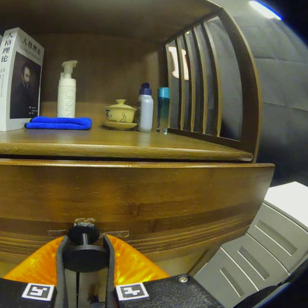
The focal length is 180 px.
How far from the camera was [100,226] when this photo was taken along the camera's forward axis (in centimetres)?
15.1

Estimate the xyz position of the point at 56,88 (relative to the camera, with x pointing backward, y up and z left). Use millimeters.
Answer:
(-431, 225, 263)

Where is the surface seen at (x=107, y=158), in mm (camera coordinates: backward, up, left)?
(-174, -5, 47)

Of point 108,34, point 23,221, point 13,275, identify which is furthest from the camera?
point 108,34

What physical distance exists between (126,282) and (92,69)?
0.562 meters

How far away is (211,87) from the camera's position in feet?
1.207

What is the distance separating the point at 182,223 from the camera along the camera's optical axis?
193 mm

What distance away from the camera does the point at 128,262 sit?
92mm

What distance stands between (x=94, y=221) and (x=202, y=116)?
0.352 meters

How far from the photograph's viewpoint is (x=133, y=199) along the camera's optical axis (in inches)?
6.22

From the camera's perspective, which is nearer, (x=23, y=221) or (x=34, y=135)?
(x=23, y=221)

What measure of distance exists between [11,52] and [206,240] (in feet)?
1.596

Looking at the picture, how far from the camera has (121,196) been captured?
153 millimetres

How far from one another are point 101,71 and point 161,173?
18.16 inches

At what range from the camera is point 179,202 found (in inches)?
7.13

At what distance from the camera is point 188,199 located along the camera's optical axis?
0.610 feet

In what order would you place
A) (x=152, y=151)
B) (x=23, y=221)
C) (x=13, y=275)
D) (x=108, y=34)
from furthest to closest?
(x=108, y=34), (x=152, y=151), (x=23, y=221), (x=13, y=275)

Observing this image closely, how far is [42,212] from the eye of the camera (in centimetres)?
12.6

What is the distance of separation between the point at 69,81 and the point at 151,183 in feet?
1.150

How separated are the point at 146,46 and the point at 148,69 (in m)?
0.106

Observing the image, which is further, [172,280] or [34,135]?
[34,135]

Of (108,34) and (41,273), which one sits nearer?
(41,273)

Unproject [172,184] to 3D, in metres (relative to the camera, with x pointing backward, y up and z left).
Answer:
(-0.171, -0.033, -0.019)
